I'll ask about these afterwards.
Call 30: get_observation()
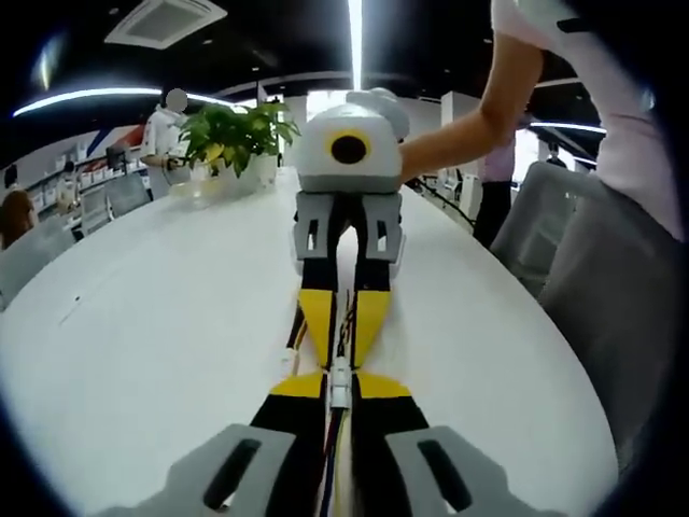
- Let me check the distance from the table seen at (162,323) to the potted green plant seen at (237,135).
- about 22 inches
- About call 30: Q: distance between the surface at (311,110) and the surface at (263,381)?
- about 241 inches
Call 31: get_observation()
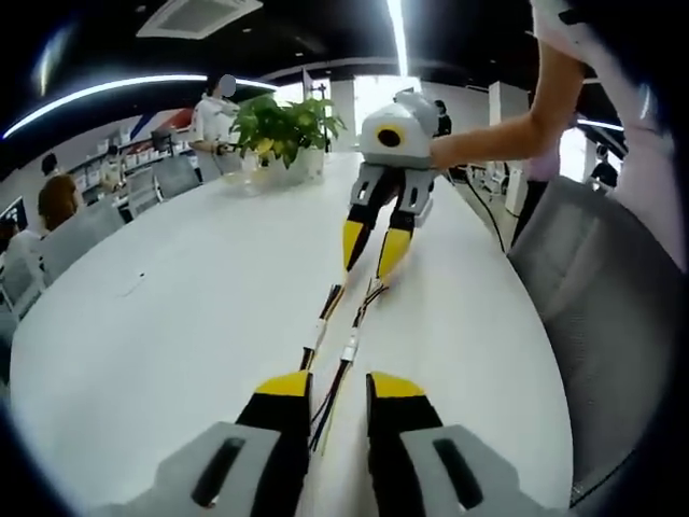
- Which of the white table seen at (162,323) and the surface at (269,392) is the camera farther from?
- the white table seen at (162,323)
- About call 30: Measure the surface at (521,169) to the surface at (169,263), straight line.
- about 197 inches
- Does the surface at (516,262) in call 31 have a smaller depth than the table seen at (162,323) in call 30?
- no
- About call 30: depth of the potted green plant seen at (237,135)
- about 20 inches
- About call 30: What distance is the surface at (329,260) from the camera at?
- about 6 inches
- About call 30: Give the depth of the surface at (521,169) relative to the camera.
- about 121 inches
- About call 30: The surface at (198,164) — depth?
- about 22 inches
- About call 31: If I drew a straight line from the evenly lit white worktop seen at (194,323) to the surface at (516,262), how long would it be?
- about 18 inches
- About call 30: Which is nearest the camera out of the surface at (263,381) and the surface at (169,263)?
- the surface at (263,381)
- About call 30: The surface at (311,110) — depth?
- about 185 inches
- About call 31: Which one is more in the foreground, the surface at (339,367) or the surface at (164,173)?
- the surface at (339,367)
